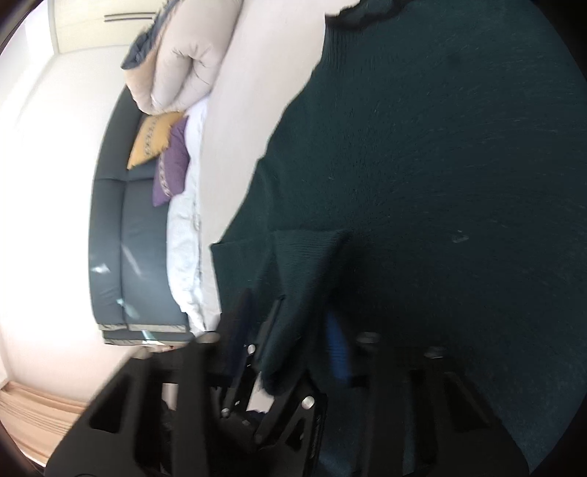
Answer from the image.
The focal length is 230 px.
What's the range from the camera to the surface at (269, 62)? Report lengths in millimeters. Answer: Close to 291 mm.
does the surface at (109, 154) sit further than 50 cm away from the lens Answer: Yes
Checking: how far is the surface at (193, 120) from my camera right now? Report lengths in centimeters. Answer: Depth: 101.2 cm.
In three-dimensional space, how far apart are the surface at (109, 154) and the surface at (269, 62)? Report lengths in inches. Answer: ~72.8 in
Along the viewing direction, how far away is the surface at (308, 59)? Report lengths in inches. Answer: Roughly 8.0 in.
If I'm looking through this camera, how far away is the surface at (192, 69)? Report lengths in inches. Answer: Maybe 26.9 in.
